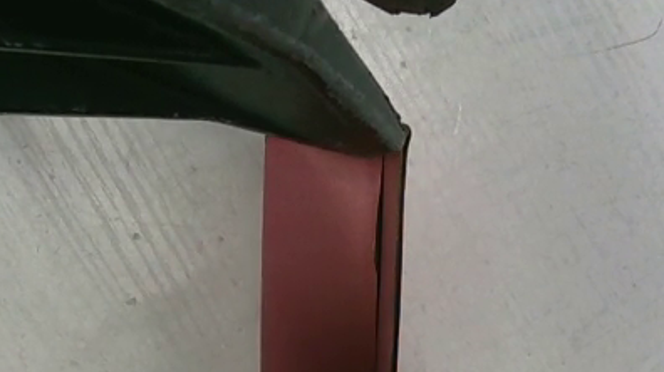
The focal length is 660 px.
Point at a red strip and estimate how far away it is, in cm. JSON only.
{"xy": [331, 312], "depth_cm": 12.9}
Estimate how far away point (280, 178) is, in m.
0.125
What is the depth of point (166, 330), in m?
0.207
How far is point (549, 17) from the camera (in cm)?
20.7
